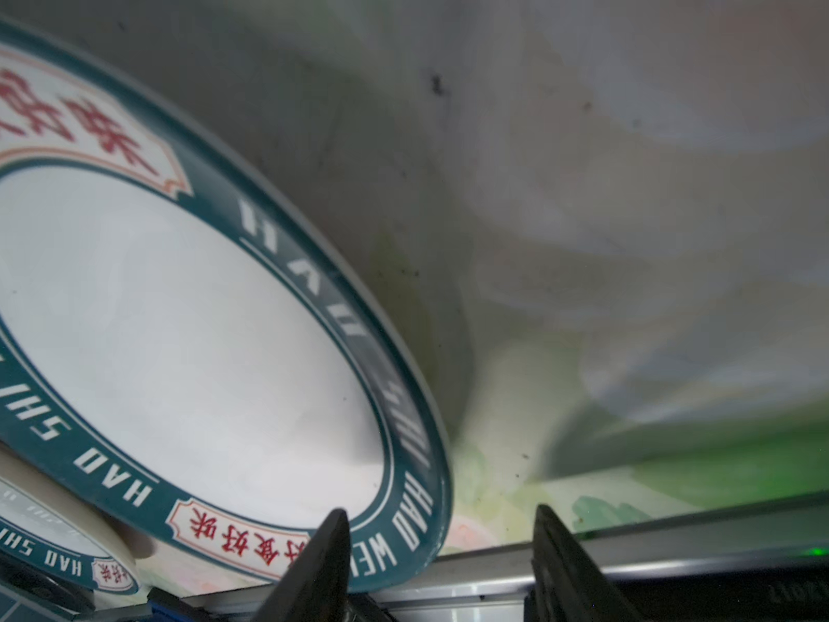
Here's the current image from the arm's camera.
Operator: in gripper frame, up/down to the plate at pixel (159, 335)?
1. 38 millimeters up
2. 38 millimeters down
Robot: 1
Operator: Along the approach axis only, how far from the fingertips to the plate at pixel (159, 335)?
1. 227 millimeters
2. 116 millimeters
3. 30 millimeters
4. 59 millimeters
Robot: 3
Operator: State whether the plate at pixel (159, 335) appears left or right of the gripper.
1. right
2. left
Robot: 2
